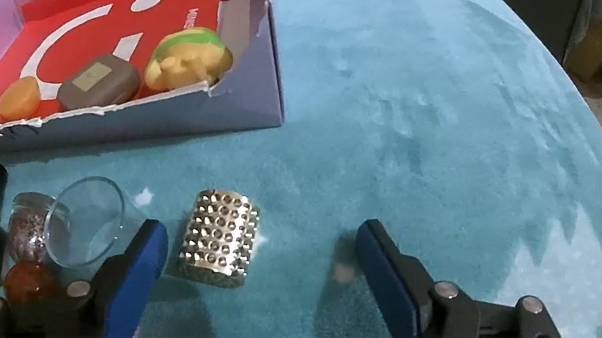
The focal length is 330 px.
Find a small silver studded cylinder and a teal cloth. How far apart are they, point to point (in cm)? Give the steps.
Small silver studded cylinder: at (215, 252), depth ≈ 10.2 cm
Teal cloth: at (431, 117), depth ≈ 15.5 cm
Offset across the image ≈ 11.6 cm
Depth offset = 15.5 − 10.2 = 5.3 cm
Total distance = √(offset across the image² + depth offset²) = √(11.6² + 5.3²) = 12.8 cm
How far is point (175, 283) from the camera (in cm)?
11.8
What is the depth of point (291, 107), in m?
0.17
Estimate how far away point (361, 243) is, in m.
0.11
